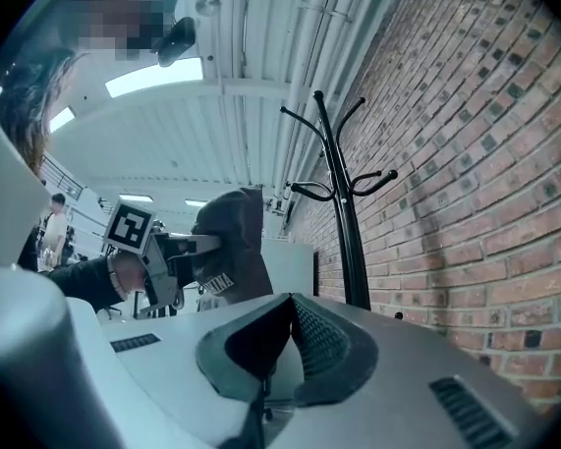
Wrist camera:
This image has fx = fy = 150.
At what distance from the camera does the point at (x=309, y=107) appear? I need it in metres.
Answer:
1.096 metres
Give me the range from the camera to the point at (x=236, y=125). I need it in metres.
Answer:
1.674 metres
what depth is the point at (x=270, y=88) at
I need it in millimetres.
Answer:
1110 millimetres
